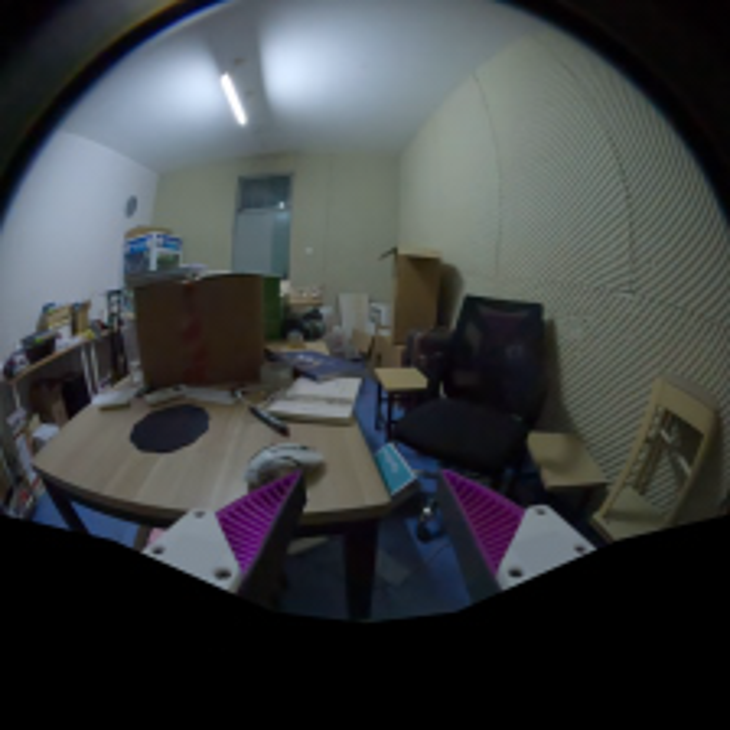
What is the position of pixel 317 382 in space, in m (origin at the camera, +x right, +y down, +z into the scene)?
(-0.126, 0.049, 0.749)

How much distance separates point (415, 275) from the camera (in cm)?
222.2

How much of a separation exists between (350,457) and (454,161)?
2.637 meters

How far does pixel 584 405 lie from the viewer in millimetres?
958

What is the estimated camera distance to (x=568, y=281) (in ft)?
3.409

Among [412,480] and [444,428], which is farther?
[412,480]

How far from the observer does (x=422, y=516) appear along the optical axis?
1118 millimetres

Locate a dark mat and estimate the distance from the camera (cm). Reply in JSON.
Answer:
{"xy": [167, 425], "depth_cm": 49.9}

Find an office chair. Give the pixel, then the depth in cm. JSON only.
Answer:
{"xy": [480, 386], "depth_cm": 131.3}

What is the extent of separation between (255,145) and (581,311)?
4.303 metres

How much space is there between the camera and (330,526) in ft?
1.146

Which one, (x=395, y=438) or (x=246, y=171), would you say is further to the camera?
(x=246, y=171)

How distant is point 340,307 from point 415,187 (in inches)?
72.81

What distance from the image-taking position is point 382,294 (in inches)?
159.84

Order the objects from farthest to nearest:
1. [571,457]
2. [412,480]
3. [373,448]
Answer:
[373,448] > [412,480] > [571,457]

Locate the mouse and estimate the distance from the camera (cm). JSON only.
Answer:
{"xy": [275, 467], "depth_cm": 37.3}

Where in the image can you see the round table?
(131, 477)

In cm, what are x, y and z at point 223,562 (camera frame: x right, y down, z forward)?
(-4.4, 6.2, 6.4)

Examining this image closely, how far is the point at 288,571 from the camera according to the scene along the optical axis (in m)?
0.834

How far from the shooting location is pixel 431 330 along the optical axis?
2.040 m

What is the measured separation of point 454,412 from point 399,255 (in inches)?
57.13
